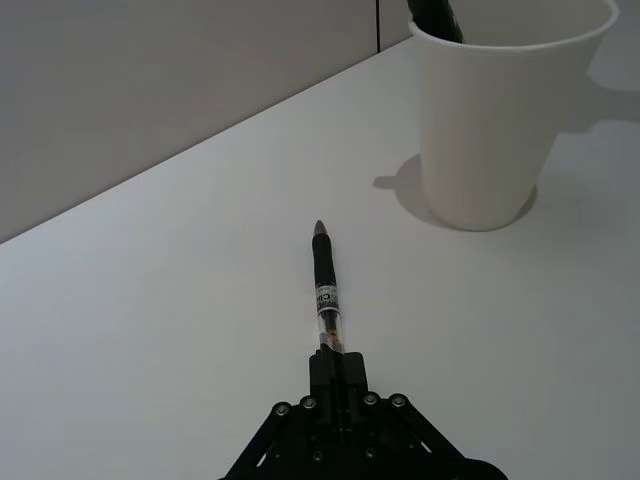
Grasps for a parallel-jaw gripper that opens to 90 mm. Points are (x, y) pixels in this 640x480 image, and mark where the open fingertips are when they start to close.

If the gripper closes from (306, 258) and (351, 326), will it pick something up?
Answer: No

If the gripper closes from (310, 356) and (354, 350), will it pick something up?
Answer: Yes

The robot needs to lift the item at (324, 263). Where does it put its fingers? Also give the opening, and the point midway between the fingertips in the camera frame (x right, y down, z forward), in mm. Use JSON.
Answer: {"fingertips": [[298, 291], [355, 284]], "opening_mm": 34, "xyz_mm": [3, 32, 233]}

